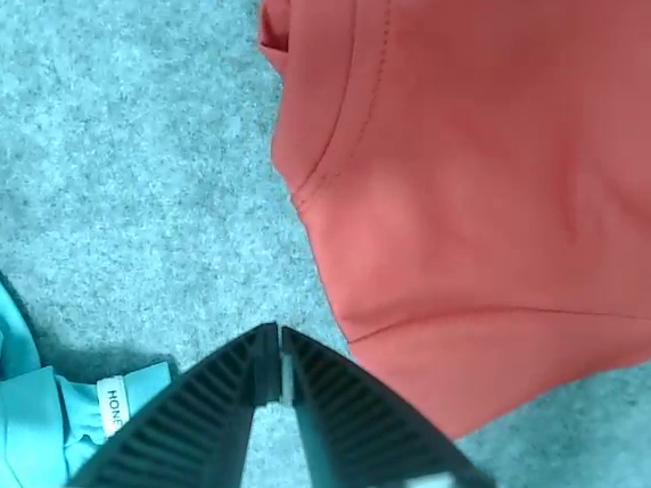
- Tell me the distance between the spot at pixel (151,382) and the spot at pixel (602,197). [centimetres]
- about 18.9 centimetres
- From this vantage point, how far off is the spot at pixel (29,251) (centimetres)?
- about 19.7 centimetres
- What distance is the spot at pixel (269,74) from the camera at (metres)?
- about 0.180 metres
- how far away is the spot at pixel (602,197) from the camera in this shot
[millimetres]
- about 196 millimetres
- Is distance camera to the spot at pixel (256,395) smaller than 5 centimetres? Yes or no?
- no
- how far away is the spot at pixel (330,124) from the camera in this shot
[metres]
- about 0.177 metres
